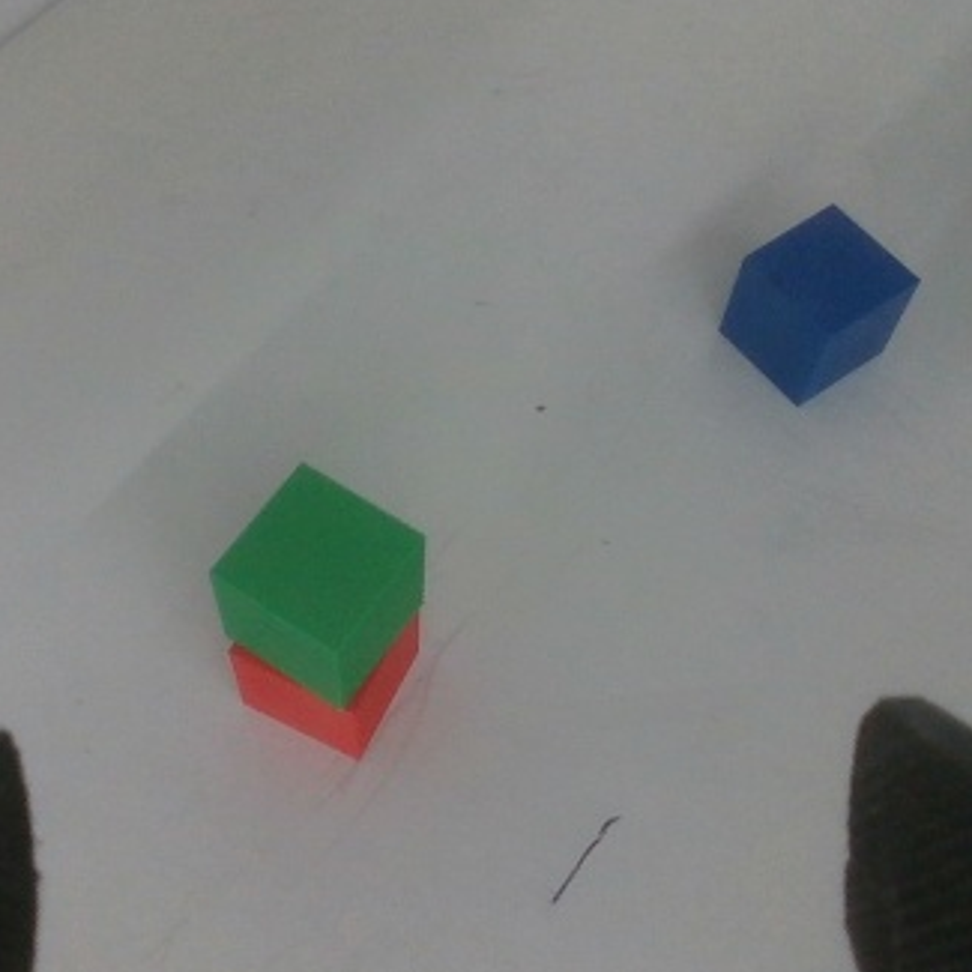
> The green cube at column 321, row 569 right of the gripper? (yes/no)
No.
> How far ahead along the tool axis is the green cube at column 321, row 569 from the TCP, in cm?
28.0 cm.
